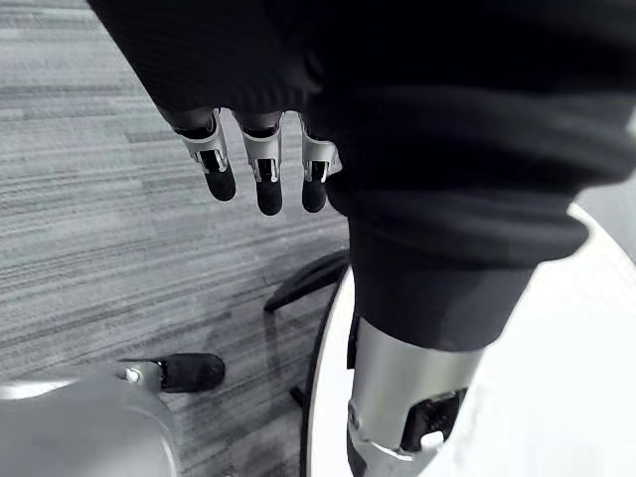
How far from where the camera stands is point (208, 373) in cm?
55.9

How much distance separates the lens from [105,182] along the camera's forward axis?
0.609m

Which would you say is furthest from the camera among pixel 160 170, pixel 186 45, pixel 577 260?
pixel 160 170

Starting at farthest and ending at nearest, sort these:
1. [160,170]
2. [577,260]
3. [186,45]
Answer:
[160,170] > [577,260] > [186,45]

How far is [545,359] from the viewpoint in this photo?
0.392 meters

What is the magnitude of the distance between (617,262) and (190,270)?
0.821m

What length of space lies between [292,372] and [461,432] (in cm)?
40.1

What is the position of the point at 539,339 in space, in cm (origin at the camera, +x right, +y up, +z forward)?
(28.2, -11.9, 39.8)

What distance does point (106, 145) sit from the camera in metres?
0.631

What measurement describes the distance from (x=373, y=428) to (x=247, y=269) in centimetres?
62.0

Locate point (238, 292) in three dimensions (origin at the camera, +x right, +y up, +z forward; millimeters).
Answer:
(-187, -94, 643)

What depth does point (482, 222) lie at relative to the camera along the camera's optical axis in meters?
0.051

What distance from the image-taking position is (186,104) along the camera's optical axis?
8.3 centimetres

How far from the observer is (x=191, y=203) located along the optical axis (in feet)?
2.166

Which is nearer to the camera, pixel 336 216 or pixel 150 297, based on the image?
pixel 150 297

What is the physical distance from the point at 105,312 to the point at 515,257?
66.4 centimetres

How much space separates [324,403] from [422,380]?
0.742 feet

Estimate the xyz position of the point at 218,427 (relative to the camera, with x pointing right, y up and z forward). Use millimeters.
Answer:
(-198, -330, 559)

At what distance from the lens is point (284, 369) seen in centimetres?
63.6

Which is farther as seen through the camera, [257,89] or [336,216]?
[336,216]

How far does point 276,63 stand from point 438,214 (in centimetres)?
4.3

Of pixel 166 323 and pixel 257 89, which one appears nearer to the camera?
pixel 257 89

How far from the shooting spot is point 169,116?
0.341 ft
